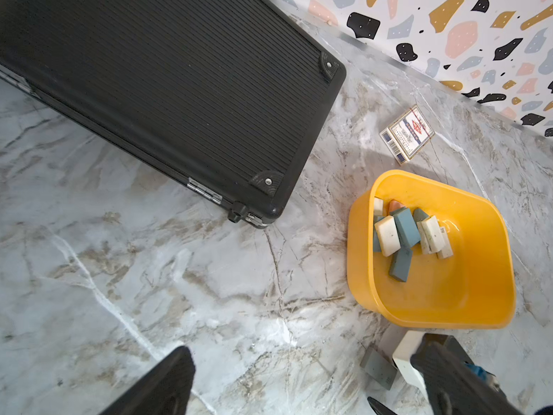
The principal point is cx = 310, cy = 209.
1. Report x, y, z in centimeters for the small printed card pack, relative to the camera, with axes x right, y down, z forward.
(15.2, -12.6, 36.7)
